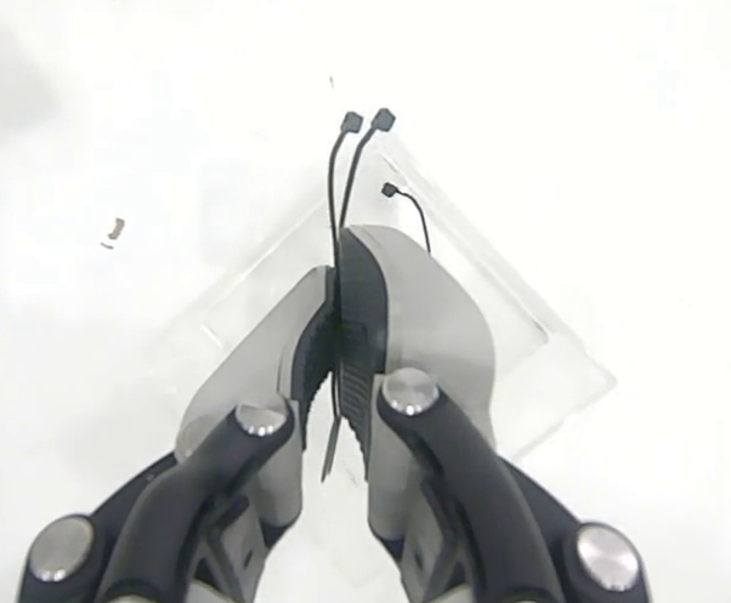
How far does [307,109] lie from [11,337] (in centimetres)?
13.3

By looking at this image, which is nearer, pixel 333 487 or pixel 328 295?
pixel 328 295

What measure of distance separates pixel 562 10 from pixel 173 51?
4.95 inches

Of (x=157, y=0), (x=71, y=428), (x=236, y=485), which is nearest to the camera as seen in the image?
(x=236, y=485)

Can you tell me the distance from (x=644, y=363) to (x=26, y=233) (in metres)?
0.215

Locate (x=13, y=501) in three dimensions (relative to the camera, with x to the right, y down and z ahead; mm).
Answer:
(-131, 73, 199)

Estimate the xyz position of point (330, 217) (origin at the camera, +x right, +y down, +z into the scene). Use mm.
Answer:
(-12, -28, 175)

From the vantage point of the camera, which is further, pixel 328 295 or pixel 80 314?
pixel 80 314

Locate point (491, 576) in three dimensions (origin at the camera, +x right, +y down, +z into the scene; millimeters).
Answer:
(15, 32, 68)

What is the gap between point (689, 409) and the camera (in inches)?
7.46

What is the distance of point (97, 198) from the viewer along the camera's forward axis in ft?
0.583

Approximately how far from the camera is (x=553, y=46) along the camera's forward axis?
0.168 metres

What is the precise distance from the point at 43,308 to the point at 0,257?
2.3 cm

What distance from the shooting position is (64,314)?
0.608 ft

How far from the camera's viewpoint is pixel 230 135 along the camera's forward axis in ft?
0.570

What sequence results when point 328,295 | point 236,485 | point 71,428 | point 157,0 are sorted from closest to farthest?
1. point 236,485
2. point 328,295
3. point 157,0
4. point 71,428

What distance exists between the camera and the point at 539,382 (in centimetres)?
18.8

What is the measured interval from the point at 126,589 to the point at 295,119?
0.144m

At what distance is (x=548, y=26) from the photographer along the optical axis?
0.167 meters

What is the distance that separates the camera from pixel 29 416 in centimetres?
19.2

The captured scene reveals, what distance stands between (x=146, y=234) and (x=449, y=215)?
103 millimetres

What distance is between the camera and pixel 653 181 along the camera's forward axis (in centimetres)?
17.6

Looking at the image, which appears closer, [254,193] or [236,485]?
[236,485]
